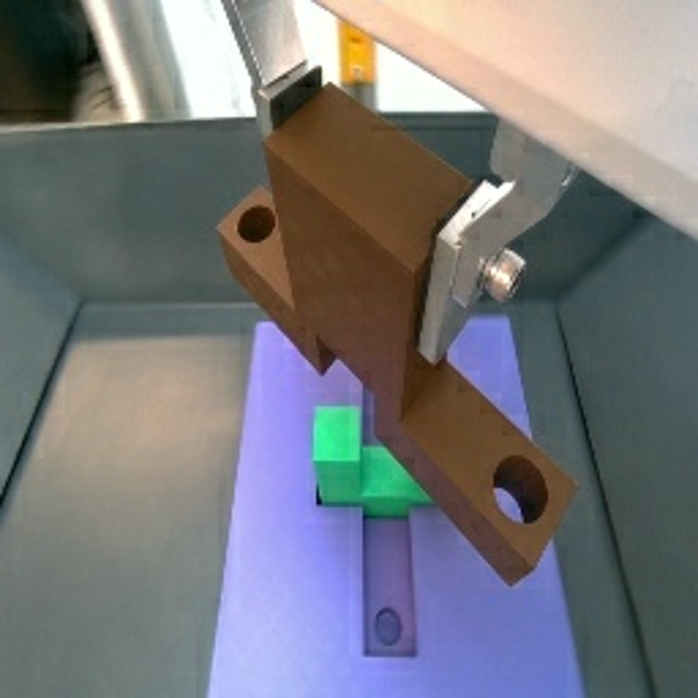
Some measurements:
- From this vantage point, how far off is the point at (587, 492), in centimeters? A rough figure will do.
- 36 cm
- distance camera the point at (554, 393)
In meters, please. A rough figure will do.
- 0.40 m
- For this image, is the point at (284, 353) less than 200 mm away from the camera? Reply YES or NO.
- NO
